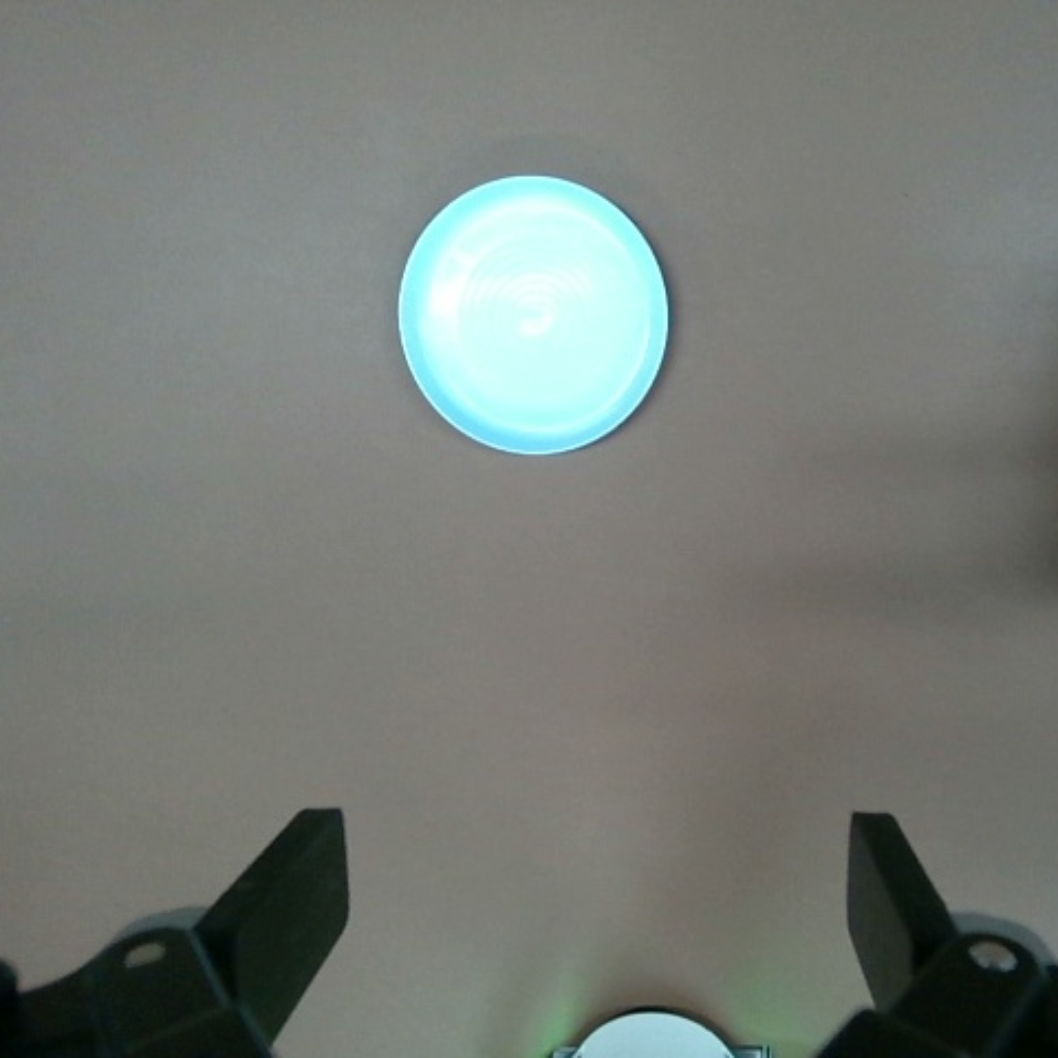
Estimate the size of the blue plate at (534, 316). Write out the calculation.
True size ≈ 18.6 cm
Edges: (533, 177), (533, 455)
Size in the image = 455 − 177 = 278 px
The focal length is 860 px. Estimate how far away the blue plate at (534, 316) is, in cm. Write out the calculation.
Distance from the camera = focal length × true size / size in the image = 860 × 18.6 / 278 = 57.5 cm
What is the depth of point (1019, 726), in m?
0.652
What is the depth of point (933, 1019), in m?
0.092
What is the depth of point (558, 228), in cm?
57.7
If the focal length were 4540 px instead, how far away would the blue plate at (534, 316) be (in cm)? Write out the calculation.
Distance from the camera = focal length × true size / size in the image = 4540 × 18.6 / 278 = 303.8 cm
